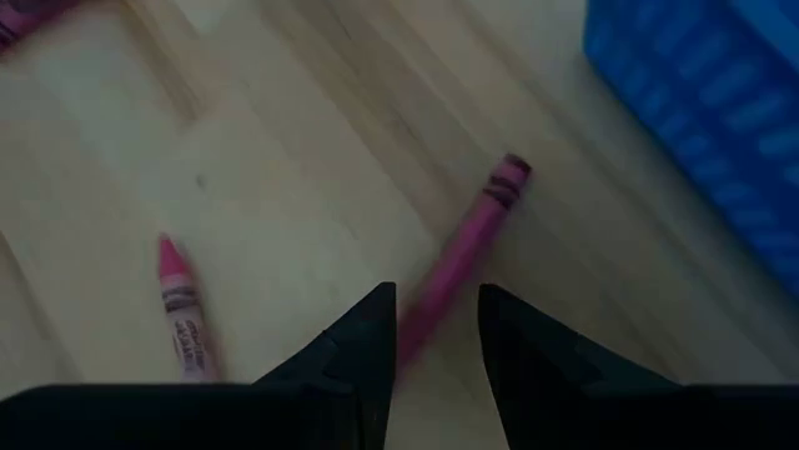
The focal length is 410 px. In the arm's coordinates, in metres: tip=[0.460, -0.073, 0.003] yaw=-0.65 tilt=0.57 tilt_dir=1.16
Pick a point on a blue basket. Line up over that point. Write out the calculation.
Blue basket: pixel (694, 58)
Going straight down, the gripper lands at: (443, 297)
Offset right in the image: about 0.052 m
Offset up in the image: about 0.044 m
Image right, in the arm's axes = (cos(yaw), sin(yaw)) = (cos(-0.65), sin(-0.65)) = (0.796, -0.605)
Image up, in the arm's axes = (-sin(yaw), cos(yaw)) = (0.605, 0.796)
Move = offset right * image right + offset up * image up = 0.052 * (0.796, -0.605) + 0.044 * (0.605, 0.796) = (0.068, 0.004) m
Goal = tip + move = (0.460, -0.073) + (0.068, 0.004) = (0.528, -0.069) m
Length of the move = sqrt(0.068^2 + 0.004^2) = 0.068 m
Lined up before moving (within 0.02 m)? 0.068 >= 0.02, so no
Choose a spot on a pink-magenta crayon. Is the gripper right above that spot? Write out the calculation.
Pink-magenta crayon: pixel (501, 194)
Going straight down, the gripper lands at: (443, 297)
Offset right in the image: about 0.017 m
Offset up in the image: about 0.028 m
Image right, in the arm's axes = (cos(yaw), sin(yaw)) = (cos(-0.65), sin(-0.65)) = (0.796, -0.605)
Image up, in the arm's axes = (-sin(yaw), cos(yaw)) = (0.605, 0.796)
Move = offset right * image right + offset up * image up = 0.017 * (0.796, -0.605) + 0.028 * (0.605, 0.796) = (0.030, 0.012) m
Goal = tip + move = (0.460, -0.073) + (0.030, 0.012) = (0.490, -0.061) m
Length of the move = sqrt(0.030^2 + 0.012^2) = 0.032 m
Lined up (within 0.02 m)? 0.032 >= 0.02, so no
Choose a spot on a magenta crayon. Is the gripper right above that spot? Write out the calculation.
Magenta crayon: pixel (179, 291)
Going straight down, the gripper lands at: (443, 297)
Offset right in the image: about -0.078 m
Offset up in the image: about 0.001 m
Image right, in the arm's axes = (cos(yaw), sin(yaw)) = (cos(-0.65), sin(-0.65)) = (0.796, -0.605)
Image up, in the arm's axes = (-sin(yaw), cos(yaw)) = (0.605, 0.796)
Move = offset right * image right + offset up * image up = -0.078 * (0.796, -0.605) + 0.001 * (0.605, 0.796) = (-0.061, 0.048) m
Goal = tip + move = (0.460, -0.073) + (-0.061, 0.048) = (0.399, -0.025) m
Length of the move = sqrt((-0.061)^2 + 0.048^2) = 0.078 m
Lined up (within 0.02 m)? 0.078 >= 0.02, so no
